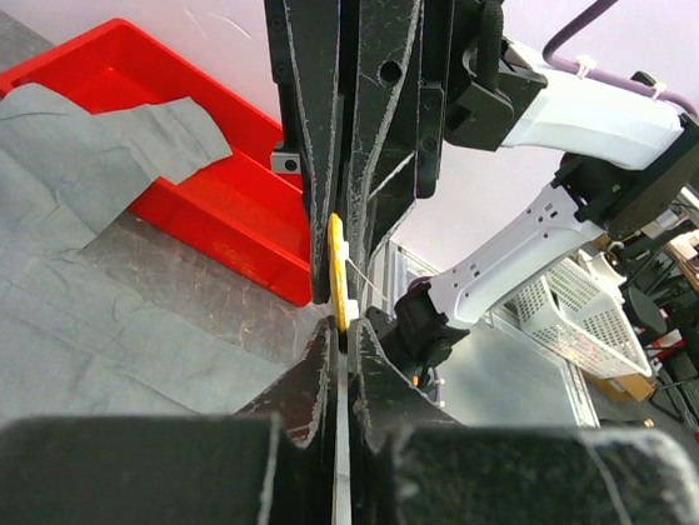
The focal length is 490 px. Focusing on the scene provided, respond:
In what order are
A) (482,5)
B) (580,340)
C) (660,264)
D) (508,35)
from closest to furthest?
(482,5) < (508,35) < (580,340) < (660,264)

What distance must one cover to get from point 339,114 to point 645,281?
12.887ft

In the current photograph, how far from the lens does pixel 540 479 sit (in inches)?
1.25

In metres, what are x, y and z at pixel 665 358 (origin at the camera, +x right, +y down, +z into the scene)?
(2.435, 0.736, 3.739)

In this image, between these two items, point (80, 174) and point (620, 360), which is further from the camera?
point (620, 360)

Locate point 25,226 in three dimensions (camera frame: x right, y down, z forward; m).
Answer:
(-0.323, -0.036, 0.484)

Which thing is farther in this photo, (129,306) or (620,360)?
(620,360)

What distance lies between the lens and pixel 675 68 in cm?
72.2

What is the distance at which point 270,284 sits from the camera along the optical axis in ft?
2.104

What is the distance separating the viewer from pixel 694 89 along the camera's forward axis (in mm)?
740

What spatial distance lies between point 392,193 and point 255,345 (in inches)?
15.99

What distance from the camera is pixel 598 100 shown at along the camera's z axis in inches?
14.46

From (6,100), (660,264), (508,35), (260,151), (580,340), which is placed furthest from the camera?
(660,264)

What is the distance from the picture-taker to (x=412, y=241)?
36.94 inches

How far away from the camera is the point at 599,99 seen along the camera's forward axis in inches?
14.48

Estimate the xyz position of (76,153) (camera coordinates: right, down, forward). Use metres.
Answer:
(-0.283, -0.114, 0.505)

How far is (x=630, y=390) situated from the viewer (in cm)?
319.6

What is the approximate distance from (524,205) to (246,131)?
500 mm

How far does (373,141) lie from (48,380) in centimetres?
38.9

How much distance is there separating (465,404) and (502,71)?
1.902 feet

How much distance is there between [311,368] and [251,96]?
757 millimetres

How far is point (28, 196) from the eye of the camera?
19.29 inches
